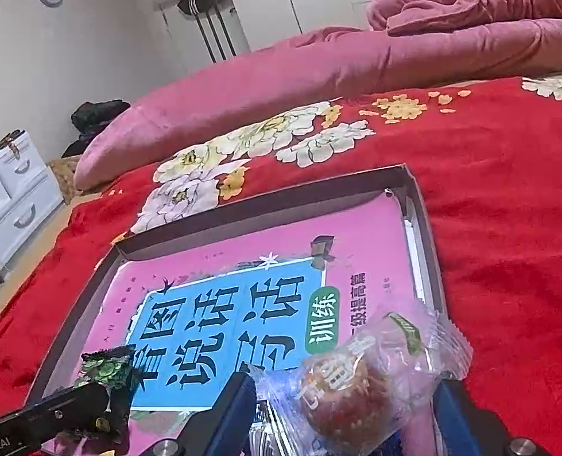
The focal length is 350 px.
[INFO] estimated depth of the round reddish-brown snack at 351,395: 0.091 m.
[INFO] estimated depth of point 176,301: 0.273 m.
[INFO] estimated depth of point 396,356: 0.103 m.
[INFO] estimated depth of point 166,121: 0.652 m.
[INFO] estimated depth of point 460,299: 0.168 m.
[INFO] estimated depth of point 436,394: 0.094 m.
